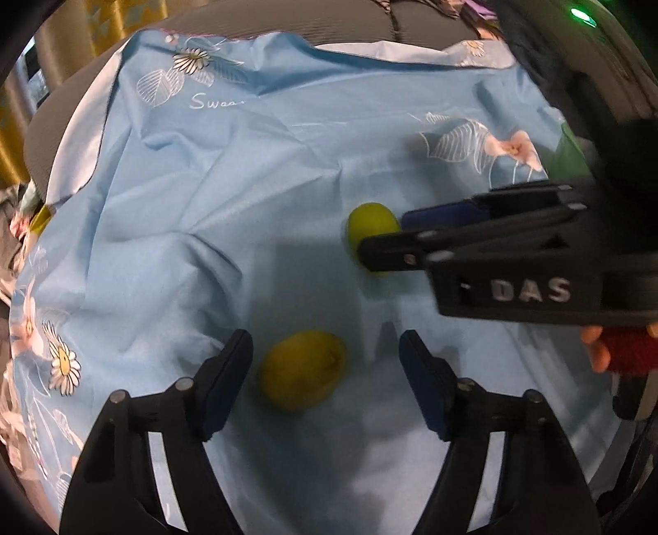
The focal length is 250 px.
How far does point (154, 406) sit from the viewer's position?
0.202 ft

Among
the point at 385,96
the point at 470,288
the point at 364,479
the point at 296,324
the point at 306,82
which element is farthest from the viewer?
the point at 306,82

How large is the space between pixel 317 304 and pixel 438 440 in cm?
10.6

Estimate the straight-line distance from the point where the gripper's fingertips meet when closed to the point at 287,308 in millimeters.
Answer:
30

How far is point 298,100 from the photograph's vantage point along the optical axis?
0.284 m

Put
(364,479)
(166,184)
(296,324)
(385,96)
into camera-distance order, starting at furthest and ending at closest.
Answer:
(385,96) → (166,184) → (296,324) → (364,479)

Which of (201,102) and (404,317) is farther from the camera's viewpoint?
(201,102)

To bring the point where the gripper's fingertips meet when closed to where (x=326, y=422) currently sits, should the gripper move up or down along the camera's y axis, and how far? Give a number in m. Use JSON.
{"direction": "down", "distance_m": 0.044}

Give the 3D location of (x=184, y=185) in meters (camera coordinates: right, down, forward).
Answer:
(-0.135, -0.077, 0.196)

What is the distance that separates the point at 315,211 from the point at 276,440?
0.452 ft

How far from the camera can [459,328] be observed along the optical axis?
0.136 m

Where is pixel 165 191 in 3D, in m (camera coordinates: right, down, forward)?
(-0.157, -0.074, 0.194)

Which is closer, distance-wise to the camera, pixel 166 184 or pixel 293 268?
pixel 293 268

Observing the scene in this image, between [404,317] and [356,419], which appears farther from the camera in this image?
[404,317]

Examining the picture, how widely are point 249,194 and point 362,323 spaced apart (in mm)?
105

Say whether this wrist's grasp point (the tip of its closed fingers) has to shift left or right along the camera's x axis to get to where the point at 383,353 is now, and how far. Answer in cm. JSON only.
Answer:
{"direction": "right", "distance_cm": 3.0}

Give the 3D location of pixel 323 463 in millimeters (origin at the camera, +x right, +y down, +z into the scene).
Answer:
(-3, 98, 99)

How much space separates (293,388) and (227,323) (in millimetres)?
53

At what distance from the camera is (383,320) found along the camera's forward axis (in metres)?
0.140

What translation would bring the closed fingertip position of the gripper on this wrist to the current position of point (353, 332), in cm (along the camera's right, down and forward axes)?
(1.4, 0.1, 0.7)

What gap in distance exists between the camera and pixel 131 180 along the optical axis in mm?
208

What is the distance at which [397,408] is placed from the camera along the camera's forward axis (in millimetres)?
114

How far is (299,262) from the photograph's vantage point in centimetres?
15.8

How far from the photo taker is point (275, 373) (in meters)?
0.099

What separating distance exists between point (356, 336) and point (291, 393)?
0.173 feet

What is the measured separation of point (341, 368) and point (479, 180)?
0.678 ft

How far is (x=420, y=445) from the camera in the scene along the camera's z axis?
0.336 ft
